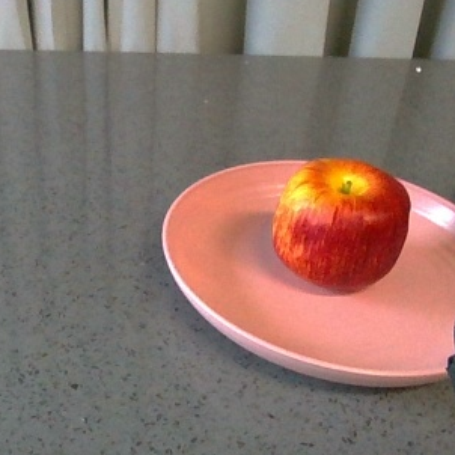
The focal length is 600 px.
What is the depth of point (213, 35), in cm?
73.7
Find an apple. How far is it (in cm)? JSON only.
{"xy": [341, 220], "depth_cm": 30.1}
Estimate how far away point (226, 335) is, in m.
0.293
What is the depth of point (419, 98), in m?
0.624
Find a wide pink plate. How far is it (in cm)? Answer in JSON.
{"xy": [384, 335], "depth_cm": 31.0}
